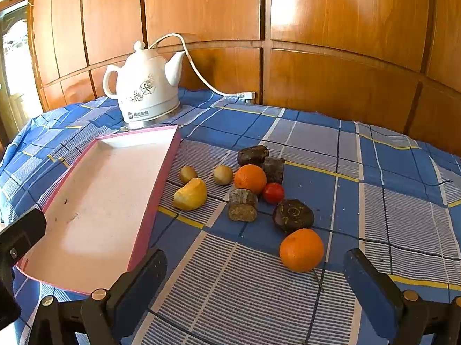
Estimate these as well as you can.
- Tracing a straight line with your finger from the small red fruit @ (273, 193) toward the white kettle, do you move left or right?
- left
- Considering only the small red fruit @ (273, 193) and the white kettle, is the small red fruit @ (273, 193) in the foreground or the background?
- the foreground
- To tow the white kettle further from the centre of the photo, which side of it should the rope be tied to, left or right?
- left
